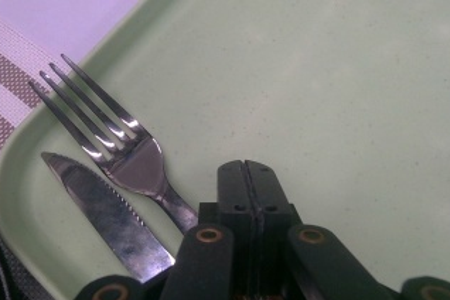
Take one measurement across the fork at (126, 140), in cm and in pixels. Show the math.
Physical size ≈ 2.5 cm
Edge pixels: (98, 166), (143, 125)
Apparent size = sqrt((143 - 98)^2 + (166 - 125)^2) = 61 px
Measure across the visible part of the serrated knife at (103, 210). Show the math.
Physical size ≈ 1.5 cm
Edge pixels: (90, 222), (121, 197)
Apparent size = sqrt((121 - 90)^2 + (222 - 197)^2) = 40 px
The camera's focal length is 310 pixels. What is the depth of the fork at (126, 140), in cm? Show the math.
Distance = focal length * physical size / apparent size = 310 * 2.5 / 61 = 12.7 cm
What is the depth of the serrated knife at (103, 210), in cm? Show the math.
Distance = focal length * physical size / apparent size = 310 * 1.5 / 40 = 11.6 cm
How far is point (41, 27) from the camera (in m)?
0.155
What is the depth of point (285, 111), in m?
0.126
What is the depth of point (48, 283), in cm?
10.3
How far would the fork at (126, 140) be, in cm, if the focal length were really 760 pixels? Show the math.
Distance = focal length * physical size / apparent size = 760 * 2.5 / 61 = 31.1 cm
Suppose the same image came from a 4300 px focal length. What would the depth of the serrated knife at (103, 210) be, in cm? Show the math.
Distance = focal length * physical size / apparent size = 4300 * 1.5 / 40 = 161.2 cm
